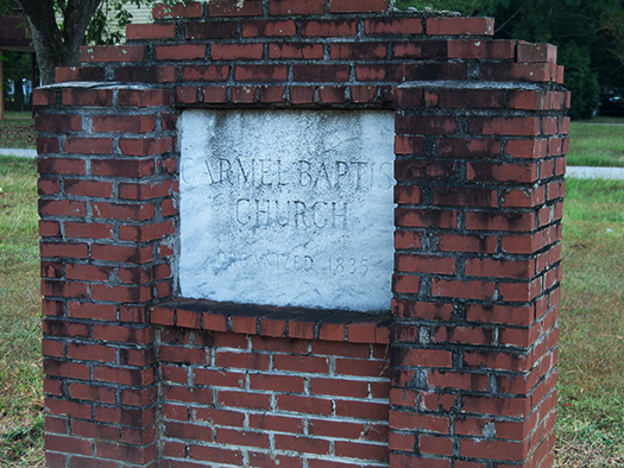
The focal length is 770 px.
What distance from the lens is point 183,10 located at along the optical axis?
2.92m

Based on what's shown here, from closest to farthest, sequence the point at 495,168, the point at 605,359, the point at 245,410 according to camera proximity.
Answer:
the point at 495,168, the point at 245,410, the point at 605,359

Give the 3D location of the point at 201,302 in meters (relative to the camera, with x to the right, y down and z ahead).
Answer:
(-0.44, 0.27, 3.05)

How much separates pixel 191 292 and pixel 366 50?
1.18m

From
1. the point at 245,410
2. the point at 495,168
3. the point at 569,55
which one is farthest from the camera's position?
the point at 569,55

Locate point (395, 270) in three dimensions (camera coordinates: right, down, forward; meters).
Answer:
(0.28, 0.12, 2.61)

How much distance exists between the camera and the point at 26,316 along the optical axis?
5590 millimetres

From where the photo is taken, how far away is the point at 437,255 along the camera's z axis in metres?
2.55

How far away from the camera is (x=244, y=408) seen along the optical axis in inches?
115

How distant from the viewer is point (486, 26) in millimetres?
2605

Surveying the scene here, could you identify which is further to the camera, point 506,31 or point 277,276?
point 506,31

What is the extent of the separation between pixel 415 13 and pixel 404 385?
4.25ft

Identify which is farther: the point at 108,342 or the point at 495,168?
the point at 108,342

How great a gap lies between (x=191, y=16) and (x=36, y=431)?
6.93 ft

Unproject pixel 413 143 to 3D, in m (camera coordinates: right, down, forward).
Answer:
(0.34, -0.30, 2.55)

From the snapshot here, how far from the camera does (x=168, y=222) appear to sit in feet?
9.87

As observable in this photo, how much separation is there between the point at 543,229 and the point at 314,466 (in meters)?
1.20

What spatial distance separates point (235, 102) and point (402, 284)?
3.01 feet

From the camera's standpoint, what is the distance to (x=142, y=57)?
2981mm

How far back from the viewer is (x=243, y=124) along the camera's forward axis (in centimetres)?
293

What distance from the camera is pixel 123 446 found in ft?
9.79

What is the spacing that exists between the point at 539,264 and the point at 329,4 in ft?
3.85

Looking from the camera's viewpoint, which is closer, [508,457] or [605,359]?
[508,457]
